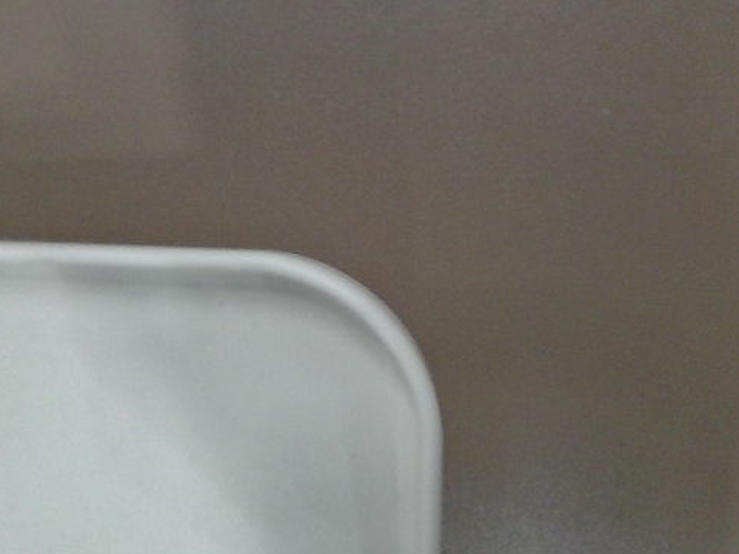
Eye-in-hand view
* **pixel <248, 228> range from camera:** 17 cm
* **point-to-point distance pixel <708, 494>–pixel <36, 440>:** 16 cm
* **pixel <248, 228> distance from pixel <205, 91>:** 3 cm
